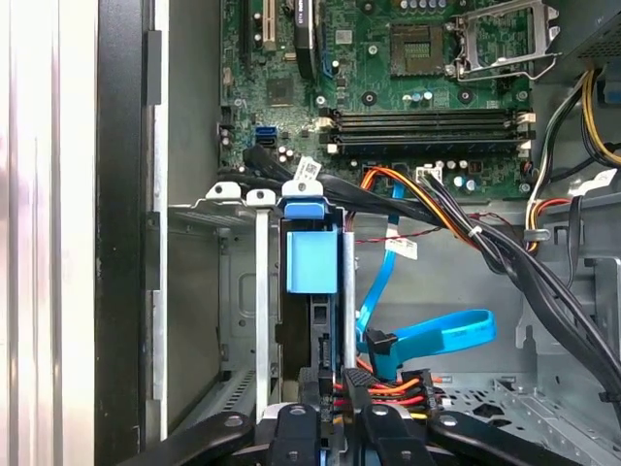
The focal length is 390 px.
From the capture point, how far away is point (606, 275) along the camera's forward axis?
280mm

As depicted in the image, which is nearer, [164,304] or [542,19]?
[164,304]

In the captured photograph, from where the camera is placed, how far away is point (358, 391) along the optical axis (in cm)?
13.4

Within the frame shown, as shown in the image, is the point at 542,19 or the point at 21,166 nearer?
the point at 542,19

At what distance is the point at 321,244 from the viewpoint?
162mm

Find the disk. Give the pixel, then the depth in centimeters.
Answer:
[312, 259], 16.2 centimeters

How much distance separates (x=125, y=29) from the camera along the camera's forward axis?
153mm

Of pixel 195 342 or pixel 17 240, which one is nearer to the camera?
pixel 195 342

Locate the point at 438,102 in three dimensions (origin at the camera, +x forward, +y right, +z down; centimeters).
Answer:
(30.0, 10.2, -10.6)

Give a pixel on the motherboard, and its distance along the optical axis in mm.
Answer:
(281, 91), 308 mm

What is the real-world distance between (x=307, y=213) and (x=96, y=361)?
0.334 feet

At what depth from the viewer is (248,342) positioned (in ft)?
1.040

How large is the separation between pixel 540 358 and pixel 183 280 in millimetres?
267

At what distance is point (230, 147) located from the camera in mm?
305

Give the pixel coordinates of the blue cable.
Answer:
(439,334)

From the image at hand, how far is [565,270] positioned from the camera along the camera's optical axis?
0.235 m

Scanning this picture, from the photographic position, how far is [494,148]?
0.922 feet

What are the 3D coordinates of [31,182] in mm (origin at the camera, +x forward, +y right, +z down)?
(341, -248, -50)

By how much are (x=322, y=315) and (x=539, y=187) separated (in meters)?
0.216

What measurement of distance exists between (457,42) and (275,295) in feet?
0.844
